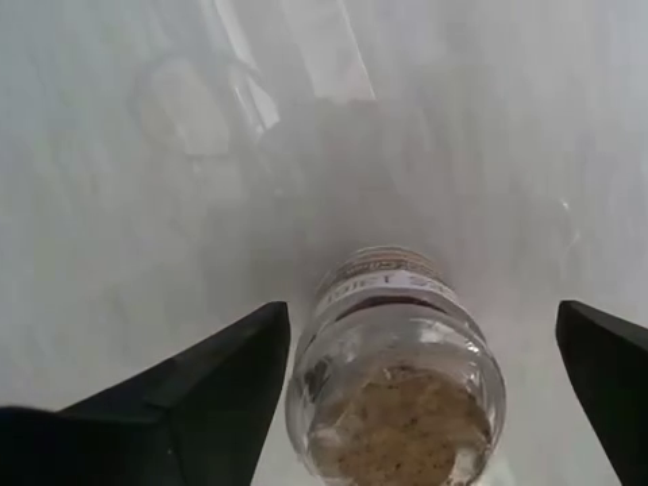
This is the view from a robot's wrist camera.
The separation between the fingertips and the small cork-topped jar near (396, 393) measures 0.032 m.
